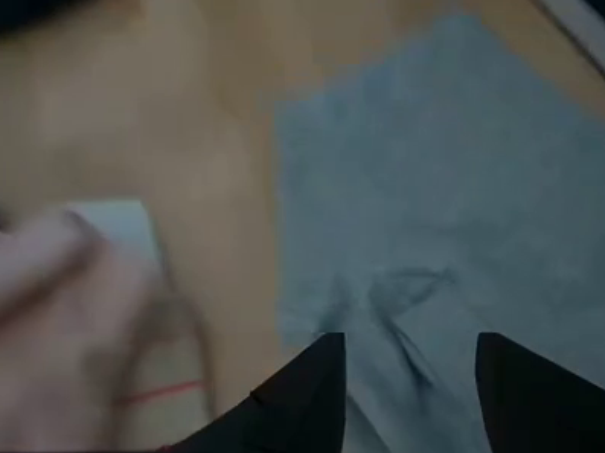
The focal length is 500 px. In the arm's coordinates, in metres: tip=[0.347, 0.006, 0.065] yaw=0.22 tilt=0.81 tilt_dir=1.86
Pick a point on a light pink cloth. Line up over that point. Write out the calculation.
Light pink cloth: pixel (9, 310)
Going straight down, the gripper lands at: (409, 405)
Gap right in the picture ≈ -0.118 m
Gap up in the picture ≈ 0.021 m
Picture right, in the arm's axes = (cos(yaw), sin(yaw)) = (cos(0.22), sin(0.22)) = (0.976, 0.218)
Picture up, in the arm's axes = (-sin(yaw), cos(yaw)) = (-0.218, 0.976)
Move = gap right · picture right + gap up · picture up = -0.118 · (0.976, 0.218) + 0.021 · (-0.218, 0.976) = (-0.120, -0.005) m
Target = tip + move = (0.347, 0.006) + (-0.120, -0.005) = (0.227, 0.001) m
Length of the move = √((-0.120)² + (-0.005)²) = 0.120 m
Lined up before the move (within 0.02 m)? 0.120 ≥ 0.02, so no
